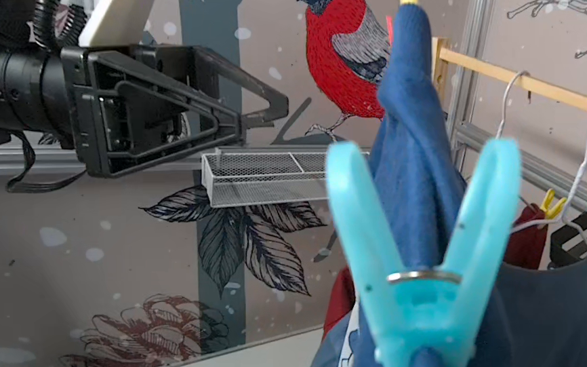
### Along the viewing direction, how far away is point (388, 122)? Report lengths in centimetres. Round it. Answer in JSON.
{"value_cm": 14}

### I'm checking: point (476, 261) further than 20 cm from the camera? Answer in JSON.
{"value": false}

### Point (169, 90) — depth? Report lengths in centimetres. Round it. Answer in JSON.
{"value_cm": 30}

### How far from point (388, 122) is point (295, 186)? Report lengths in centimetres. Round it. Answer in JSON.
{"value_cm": 71}

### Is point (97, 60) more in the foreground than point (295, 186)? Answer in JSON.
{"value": true}

